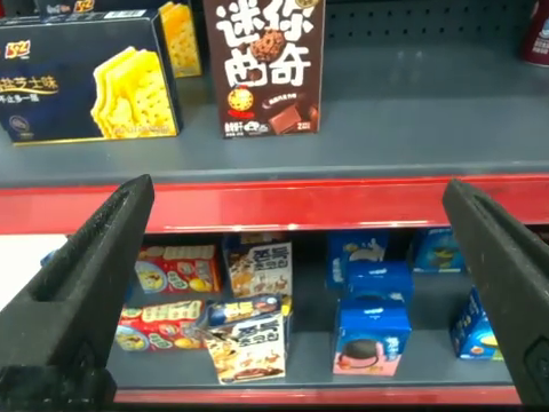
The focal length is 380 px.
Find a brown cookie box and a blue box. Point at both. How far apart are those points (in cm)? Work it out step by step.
Brown cookie box: pixel (264, 32), depth ≈ 28.1 cm
Blue box: pixel (356, 245), depth ≈ 61.1 cm
Gap across the image ≈ 23.4 cm
Depth gap = 61.1 - 28.1 = 33.0 cm
Total distance = √(gap across the image² + depth gap²) = √(23.4² + 33.0²) = 40.5 cm
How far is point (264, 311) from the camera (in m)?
0.485
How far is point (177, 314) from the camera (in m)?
0.554
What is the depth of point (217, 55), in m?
0.289
